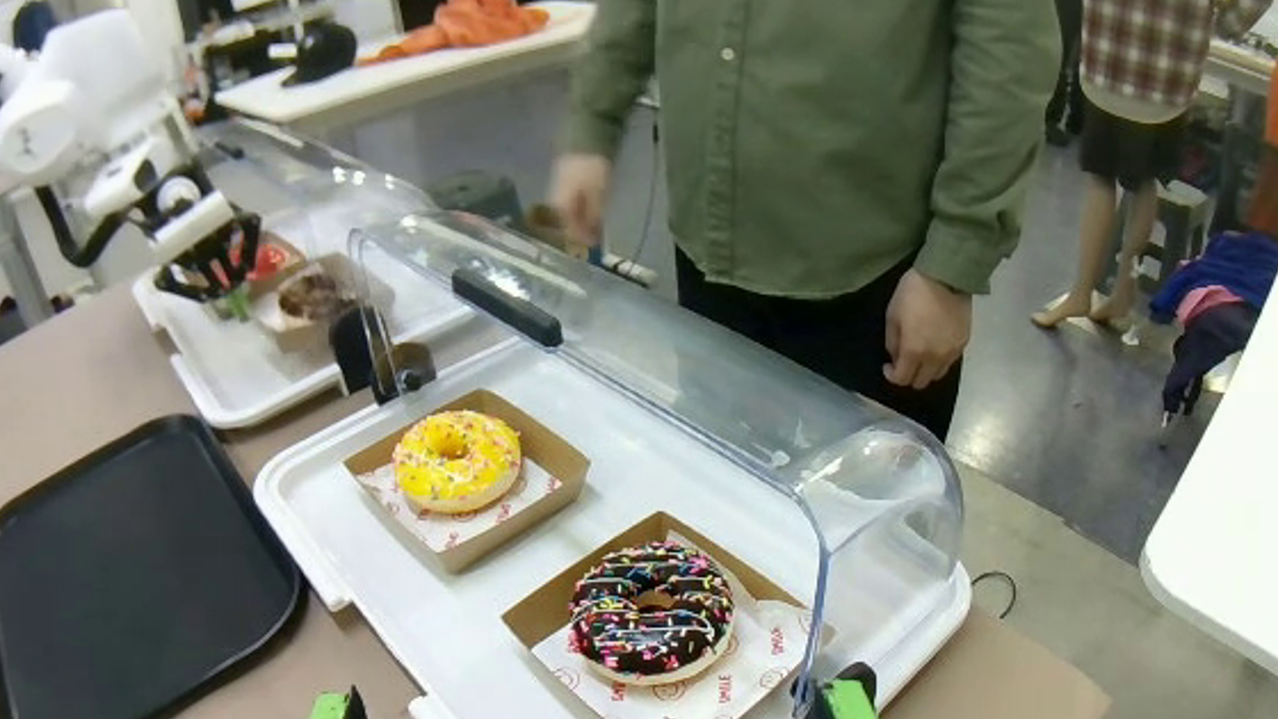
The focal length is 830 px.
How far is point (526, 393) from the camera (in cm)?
69.7
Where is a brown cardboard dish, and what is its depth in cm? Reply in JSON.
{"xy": [562, 462], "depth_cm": 58.9}
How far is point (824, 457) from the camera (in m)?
0.35
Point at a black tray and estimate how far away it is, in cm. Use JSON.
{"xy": [135, 576], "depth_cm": 55.4}
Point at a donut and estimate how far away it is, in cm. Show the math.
Position in the image: (665, 637)
Opposite edges: (571, 612), (731, 612)
Size in pixels = 731 − 571 = 160 px
Real size ≈ 9.0 cm
Distance from the camera = focal length × real size ÷ size in pixels = 830 × 9.0 ÷ 160 = 46.7 cm
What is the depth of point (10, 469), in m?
0.68
